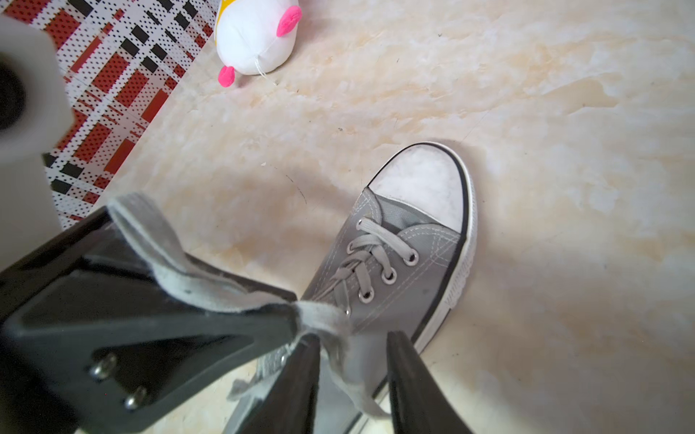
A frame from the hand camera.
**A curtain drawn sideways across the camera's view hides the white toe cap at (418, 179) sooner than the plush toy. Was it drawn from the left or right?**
right

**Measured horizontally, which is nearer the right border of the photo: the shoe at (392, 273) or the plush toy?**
the shoe

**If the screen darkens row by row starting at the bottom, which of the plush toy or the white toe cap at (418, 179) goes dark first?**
the white toe cap

